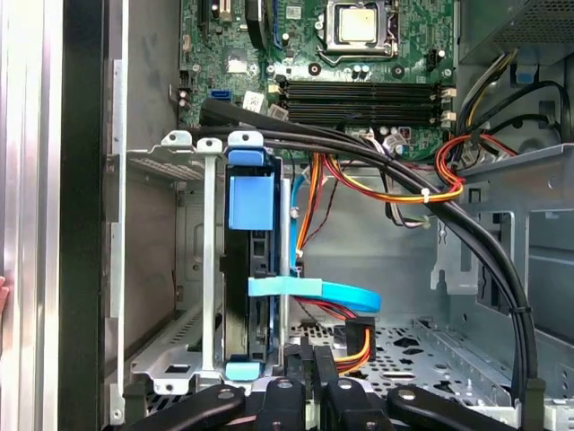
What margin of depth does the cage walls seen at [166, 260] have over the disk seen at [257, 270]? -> 117 millimeters
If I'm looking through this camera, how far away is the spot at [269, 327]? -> 185 millimeters
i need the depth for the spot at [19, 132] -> 329 millimeters
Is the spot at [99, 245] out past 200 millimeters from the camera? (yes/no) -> no
